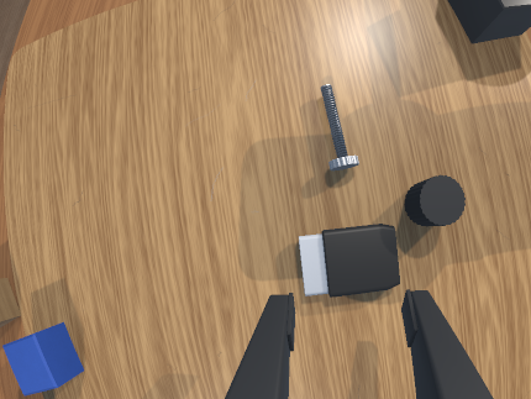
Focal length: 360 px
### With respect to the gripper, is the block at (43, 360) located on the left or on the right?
left

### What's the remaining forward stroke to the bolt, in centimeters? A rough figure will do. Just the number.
8

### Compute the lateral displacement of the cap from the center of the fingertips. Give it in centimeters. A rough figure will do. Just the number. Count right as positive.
+4

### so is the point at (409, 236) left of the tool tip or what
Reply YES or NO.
NO.

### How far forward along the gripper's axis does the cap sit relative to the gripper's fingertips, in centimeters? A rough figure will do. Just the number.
4

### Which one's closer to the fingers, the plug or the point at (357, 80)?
plug

